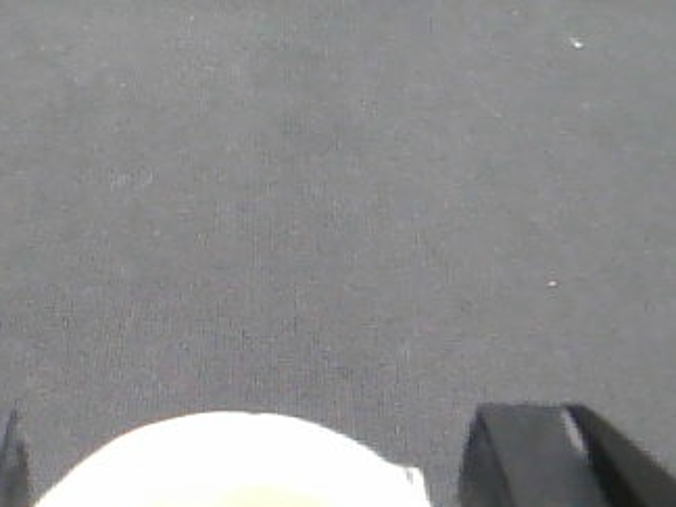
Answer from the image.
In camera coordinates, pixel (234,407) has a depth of 53.7 cm.
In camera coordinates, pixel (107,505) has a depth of 9.7 cm.
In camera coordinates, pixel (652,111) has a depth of 74.9 cm.
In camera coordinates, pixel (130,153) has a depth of 67.5 cm.
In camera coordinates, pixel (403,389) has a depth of 55.4 cm.
